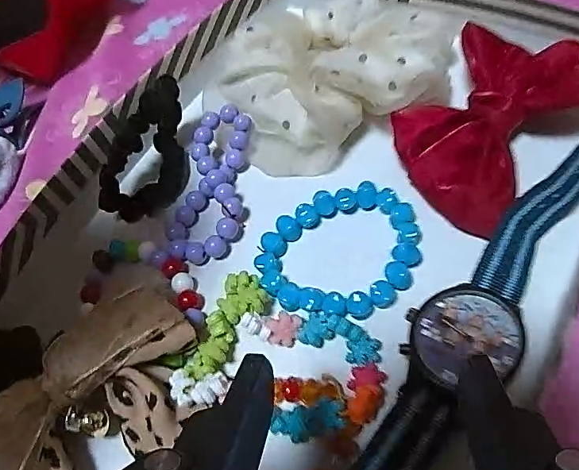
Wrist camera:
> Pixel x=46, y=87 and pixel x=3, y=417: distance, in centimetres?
That's roughly 28.9 cm.
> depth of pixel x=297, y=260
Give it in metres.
That's 0.196 m.
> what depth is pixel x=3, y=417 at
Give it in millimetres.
143 mm or so.
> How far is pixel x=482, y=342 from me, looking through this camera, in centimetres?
Pixel x=482, y=342 sits about 14.5 cm away.
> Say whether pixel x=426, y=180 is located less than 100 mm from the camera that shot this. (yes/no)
no
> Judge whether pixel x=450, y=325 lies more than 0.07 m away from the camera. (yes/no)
yes
